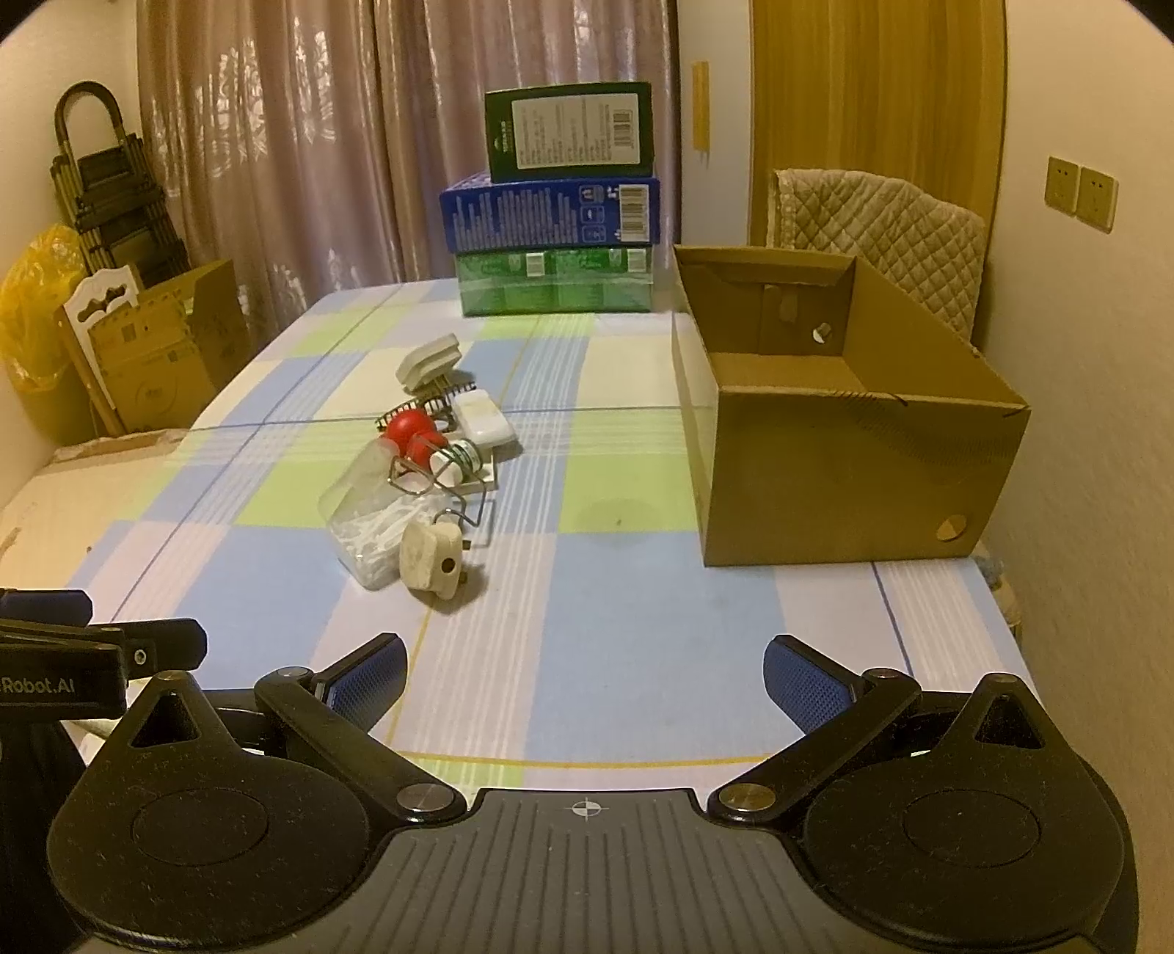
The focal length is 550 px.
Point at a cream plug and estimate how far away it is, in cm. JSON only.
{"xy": [430, 561], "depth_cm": 32.3}
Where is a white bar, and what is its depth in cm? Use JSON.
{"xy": [483, 418], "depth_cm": 47.5}
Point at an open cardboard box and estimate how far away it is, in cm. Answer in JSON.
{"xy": [836, 469], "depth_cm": 29.8}
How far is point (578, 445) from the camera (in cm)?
47.9
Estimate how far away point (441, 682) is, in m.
0.299
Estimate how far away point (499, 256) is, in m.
0.665
